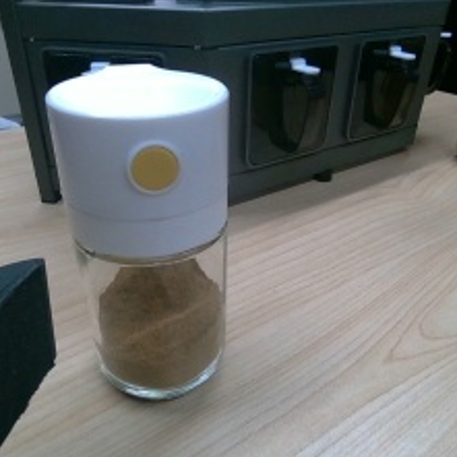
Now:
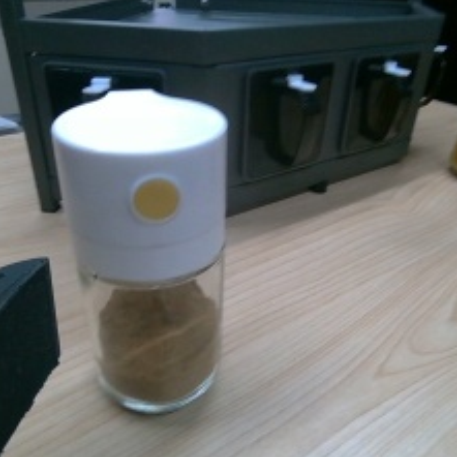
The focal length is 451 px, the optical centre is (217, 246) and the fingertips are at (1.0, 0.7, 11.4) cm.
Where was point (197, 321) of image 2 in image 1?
[200, 304]
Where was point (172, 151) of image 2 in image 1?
[171, 116]
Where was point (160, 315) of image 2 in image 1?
[162, 299]
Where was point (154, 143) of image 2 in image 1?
[152, 109]
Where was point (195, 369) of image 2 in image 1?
[198, 353]
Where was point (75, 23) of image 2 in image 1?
[73, 6]
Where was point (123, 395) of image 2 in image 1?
[124, 382]
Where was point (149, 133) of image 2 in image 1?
[148, 100]
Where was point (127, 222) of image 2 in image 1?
[124, 193]
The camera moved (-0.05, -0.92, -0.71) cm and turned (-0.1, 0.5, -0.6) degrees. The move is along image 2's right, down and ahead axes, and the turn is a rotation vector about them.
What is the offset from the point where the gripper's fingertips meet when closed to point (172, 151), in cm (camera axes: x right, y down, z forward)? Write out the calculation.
Match in image 1: (171, 116)
Lens distortion: small
With the camera's turn undone = (171, 116) rotated by (0.1, -0.5, 0.6) degrees = (168, 115)
Disparity in y = 115 − 151 = -36 px
Pixels from centre = 115 − 246 = -131 px
Depth = (focal length × move down − pixels from centre × move ahead) ÷ disparity = (451 × (-0.92) − (-131) × (-0.71)) ÷ (-36) = (-414.92 − 93.01) ÷ (-36) = -507.93 ÷ (-36) = 14.1 cm
Right of the camera = (x − centre x) × depth ÷ focal length = (172 − 217) × 14.1 ÷ 451 = -1.4 cm
Down from the camera = (y − centre y) × depth ÷ focal length = (151 − 246) × 14.1 ÷ 451 = -3.0 cm
Offset = (right, down, depth) − fingertips = (-1.4, -3.0, 14.1) − (1.0, 0.7, 11.4) = (-2.4, -3.7, 2.7) cm
If I closed now, would that point be between the fingertips? no
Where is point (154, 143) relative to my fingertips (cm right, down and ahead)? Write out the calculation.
Match in image 1: (152, 109)
Lens distortion: small
With the camera's turn undone = (152, 109) rotated by (0.1, -0.5, 0.6) degrees = (149, 107)
Disparity in y = 107 − 143 = -36 px
Pixels from centre = 107 − 246 = -139 px
Depth = (focal length × move down − pixels from centre × move ahead) ÷ disparity = (451 × (-0.92) − (-139) × (-0.71)) ÷ (-36) = (-414.92 − 98.69) ÷ (-36) = -513.61 ÷ (-36) = 14.3 cm
Right of the camera = (x − centre x) × depth ÷ focal length = (154 − 217) × 14.3 ÷ 451 = -2.0 cm
Down from the camera = (y − centre y) × depth ÷ focal length = (143 − 246) × 14.3 ÷ 451 = -3.3 cm
Offset = (right, down, depth) − fingertips = (-2.0, -3.3, 14.3) − (1.0, 0.7, 11.4) = (-3.0, -4.0, 2.9) cm
If I closed now, would that point be between the fingertips? no
